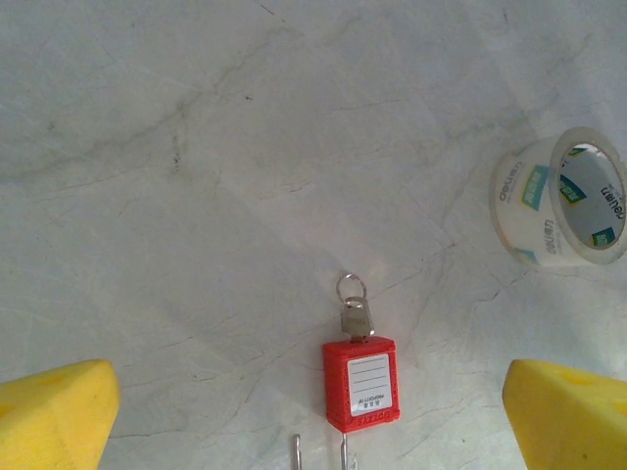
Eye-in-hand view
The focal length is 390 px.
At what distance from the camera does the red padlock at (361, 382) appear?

21.1 cm

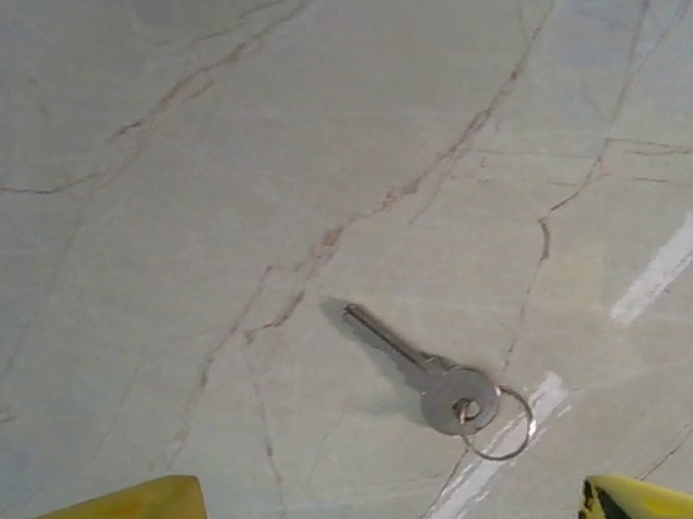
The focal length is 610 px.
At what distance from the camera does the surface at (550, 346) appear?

13.6 cm

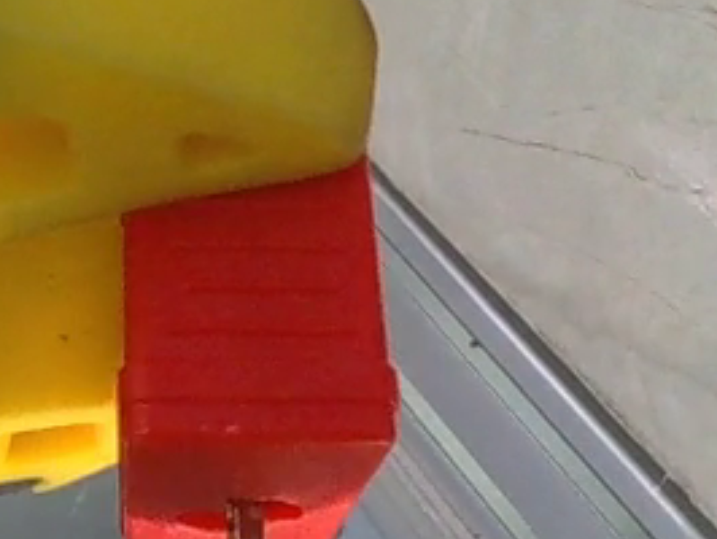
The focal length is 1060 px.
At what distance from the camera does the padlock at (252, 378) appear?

7.5 cm

